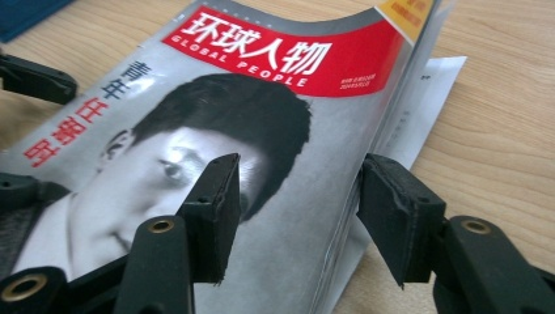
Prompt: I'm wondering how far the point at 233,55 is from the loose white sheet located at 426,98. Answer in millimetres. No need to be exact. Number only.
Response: 128

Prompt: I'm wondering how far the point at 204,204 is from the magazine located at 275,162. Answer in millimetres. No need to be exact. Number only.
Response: 75

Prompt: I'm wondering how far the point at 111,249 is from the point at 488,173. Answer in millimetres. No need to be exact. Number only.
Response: 177

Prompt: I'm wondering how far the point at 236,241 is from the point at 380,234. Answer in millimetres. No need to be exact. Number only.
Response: 56

